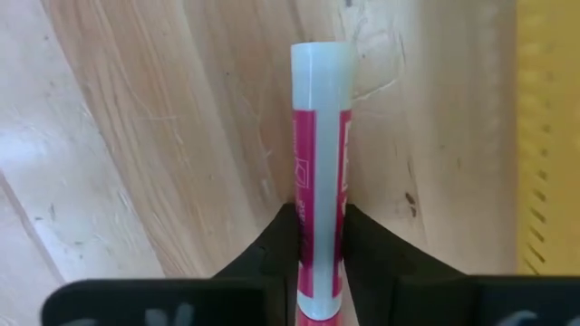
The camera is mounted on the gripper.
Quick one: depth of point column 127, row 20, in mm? ~82 millimeters.
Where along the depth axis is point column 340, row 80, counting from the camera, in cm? ~7.7 centimeters.
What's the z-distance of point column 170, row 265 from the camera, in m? ~0.108 meters.
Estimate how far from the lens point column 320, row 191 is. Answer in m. ~0.085 meters.
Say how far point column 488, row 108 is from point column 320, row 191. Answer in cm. ~5.5 centimeters.
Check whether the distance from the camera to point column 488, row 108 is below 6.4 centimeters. Nope.
